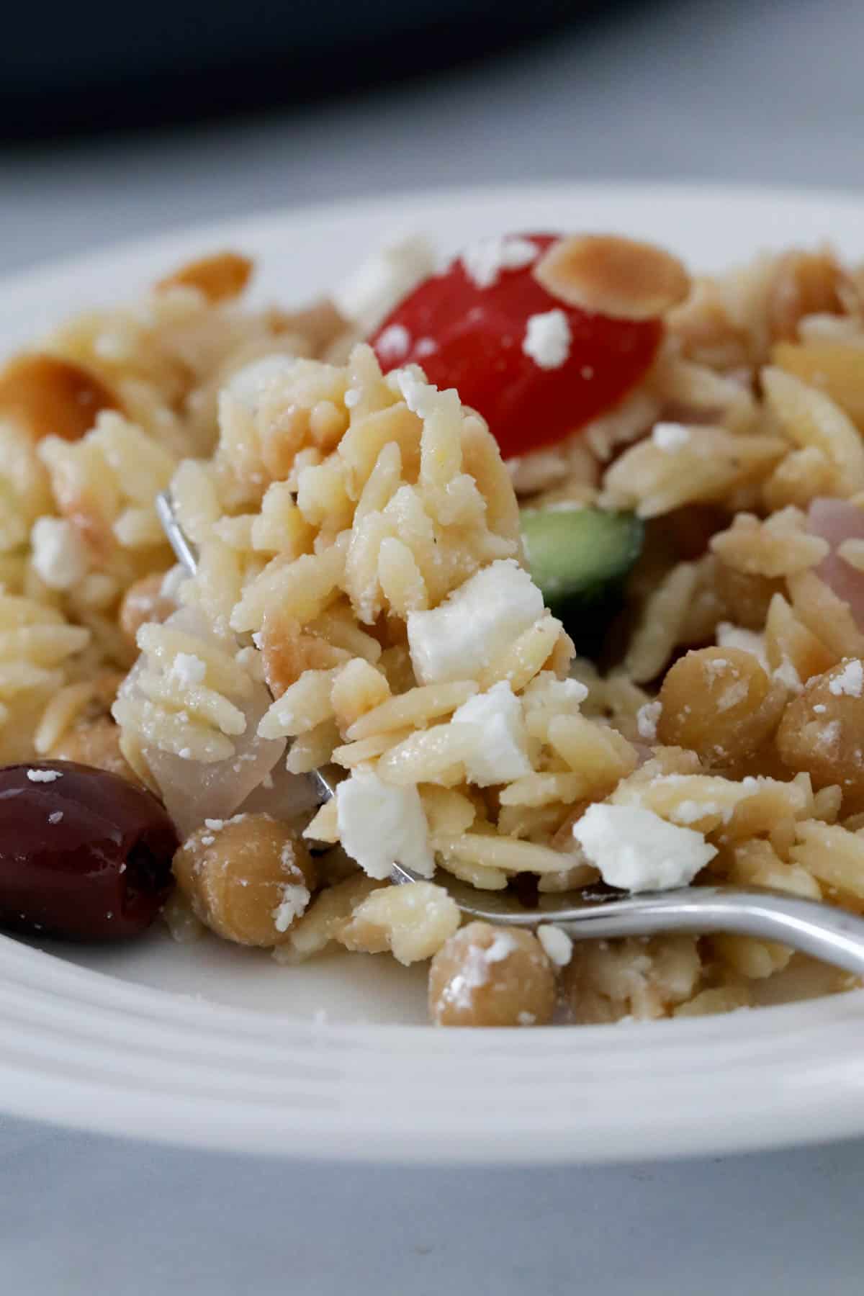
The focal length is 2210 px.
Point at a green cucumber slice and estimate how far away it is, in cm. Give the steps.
Position in the image: (582, 563)
Edges: (572, 508), (595, 646)
Size in pixels = √((595 − 572)² + (646 − 508)²) = 140 px
True size ≈ 1.2 cm
Distance from the camera = focal length × true size / size in pixels = 2210 × 1.2 / 140 = 18.9 cm
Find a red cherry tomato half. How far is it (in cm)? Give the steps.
Position in the image: (499, 361)
Edges: (387, 319), (633, 384)
Size in pixels = √((633 − 387)² + (384 − 319)²) = 254 px
True size ≈ 2.3 cm
Distance from the camera = focal length × true size / size in pixels = 2210 × 2.3 / 254 = 20.0 cm
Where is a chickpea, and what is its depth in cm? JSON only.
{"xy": [246, 878], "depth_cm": 16.0}
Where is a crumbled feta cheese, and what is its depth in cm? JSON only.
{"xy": [640, 848], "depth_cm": 15.1}
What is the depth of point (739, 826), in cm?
15.6
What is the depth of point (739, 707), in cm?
16.4
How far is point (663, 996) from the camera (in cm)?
15.2
